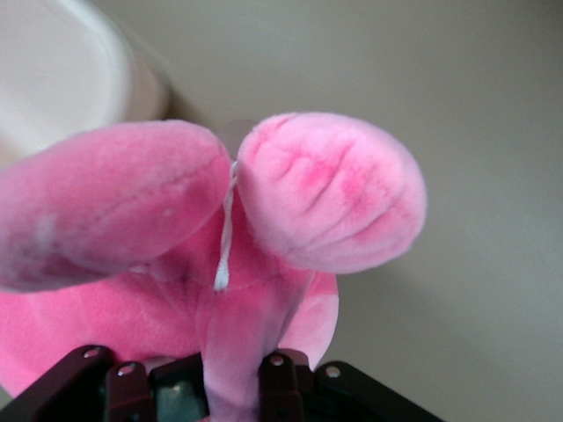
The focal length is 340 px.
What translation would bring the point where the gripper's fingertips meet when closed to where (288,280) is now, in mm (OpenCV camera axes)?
(13, -32, -24)

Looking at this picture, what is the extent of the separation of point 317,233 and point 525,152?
0.37 metres

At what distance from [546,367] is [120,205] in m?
0.56

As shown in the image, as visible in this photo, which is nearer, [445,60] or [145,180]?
[145,180]

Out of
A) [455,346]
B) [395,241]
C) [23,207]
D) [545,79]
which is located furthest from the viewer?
[455,346]

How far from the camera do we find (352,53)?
0.38 m

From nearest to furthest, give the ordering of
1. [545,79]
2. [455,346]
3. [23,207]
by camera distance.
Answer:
[23,207], [545,79], [455,346]

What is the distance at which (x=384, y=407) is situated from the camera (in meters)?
0.09

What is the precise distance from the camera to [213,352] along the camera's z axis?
0.12m

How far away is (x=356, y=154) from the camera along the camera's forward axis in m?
0.13

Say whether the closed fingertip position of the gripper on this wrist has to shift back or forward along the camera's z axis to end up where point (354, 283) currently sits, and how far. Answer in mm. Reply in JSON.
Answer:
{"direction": "forward", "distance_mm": 276}

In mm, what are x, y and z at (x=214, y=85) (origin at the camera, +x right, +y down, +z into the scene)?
(-81, -148, 396)

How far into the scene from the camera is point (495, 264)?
1.372 ft

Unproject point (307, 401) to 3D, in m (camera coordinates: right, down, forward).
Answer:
(0.008, 0.060, 0.107)

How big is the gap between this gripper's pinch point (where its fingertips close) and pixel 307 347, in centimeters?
2.4

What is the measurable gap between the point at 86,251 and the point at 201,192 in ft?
0.14

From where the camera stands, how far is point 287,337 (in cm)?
15.3

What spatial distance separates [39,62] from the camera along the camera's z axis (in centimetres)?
29.1

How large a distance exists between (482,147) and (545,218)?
118 millimetres

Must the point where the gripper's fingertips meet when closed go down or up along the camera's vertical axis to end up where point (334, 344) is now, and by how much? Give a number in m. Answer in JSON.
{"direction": "down", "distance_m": 0.121}

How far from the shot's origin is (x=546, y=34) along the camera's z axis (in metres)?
0.35

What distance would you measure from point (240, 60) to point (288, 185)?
305mm

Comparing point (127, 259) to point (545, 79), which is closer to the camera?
point (127, 259)

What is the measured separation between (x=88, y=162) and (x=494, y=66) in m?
0.41

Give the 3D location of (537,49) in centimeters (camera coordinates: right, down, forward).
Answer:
(26.9, -17.3, 35.8)

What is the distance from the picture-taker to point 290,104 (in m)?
0.39

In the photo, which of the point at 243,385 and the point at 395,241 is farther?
the point at 395,241
